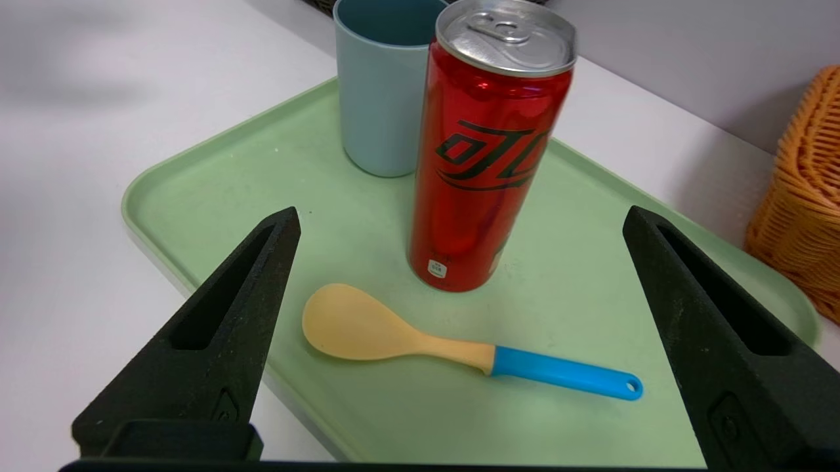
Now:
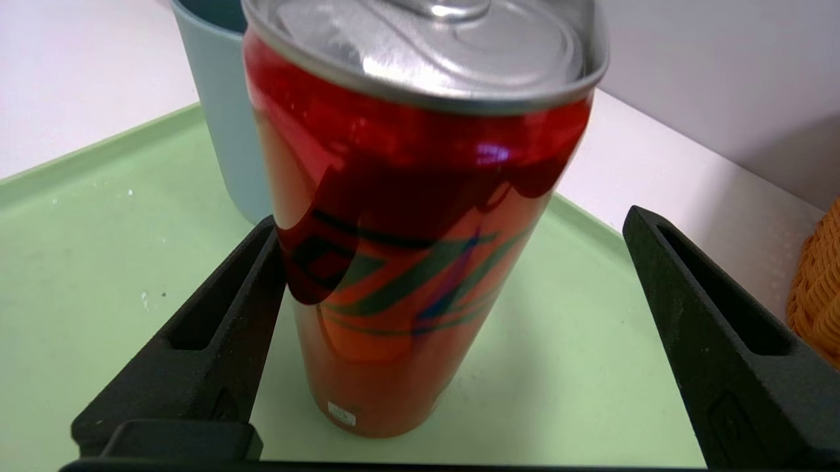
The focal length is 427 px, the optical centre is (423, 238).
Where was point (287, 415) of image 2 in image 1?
[398, 280]
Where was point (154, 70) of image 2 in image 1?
[271, 66]
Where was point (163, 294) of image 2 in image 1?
[309, 211]
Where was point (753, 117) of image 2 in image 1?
[732, 89]
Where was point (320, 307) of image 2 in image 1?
[446, 180]
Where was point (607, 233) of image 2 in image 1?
[607, 175]
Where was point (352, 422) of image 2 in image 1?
[442, 274]
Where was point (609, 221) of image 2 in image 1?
[612, 170]
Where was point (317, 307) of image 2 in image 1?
[445, 180]
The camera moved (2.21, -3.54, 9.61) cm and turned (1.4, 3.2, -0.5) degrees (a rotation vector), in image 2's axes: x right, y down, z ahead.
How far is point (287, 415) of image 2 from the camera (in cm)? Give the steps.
Match in image 1: (398, 280)
Lens distortion: small
Without the rotation = (398, 280) rotated by (-1.4, -3.2, 0.5) degrees = (373, 290)
Disparity in y = 290 - 415 = -125 px
Pixels from centre = 290 - 238 = 52 px
Depth = (focal length * move down - pixels from centre * move ahead) / disparity = (427 * (-3.54) - 52 * 9.61) / (-125) = (-1511.58 - 499.72) / (-125) = -2011.3 / (-125) = 16.1 cm
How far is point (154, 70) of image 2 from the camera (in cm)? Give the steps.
Match in image 1: (271, 66)
Lens distortion: small
Without the rotation = (271, 66) rotated by (-1.4, -3.2, 0.5) degrees = (247, 73)
Disparity in x = 247 - 154 = 93 px
Pixels from centre = 247 - 423 = -176 px
Depth = (focal length * move right - pixels from centre * move ahead) / disparity = (427 * 2.21 - (-176) * 9.61) / 93 = (943.67 - (-1691.36)) / 93 = 2635.03 / 93 = 28.3 cm
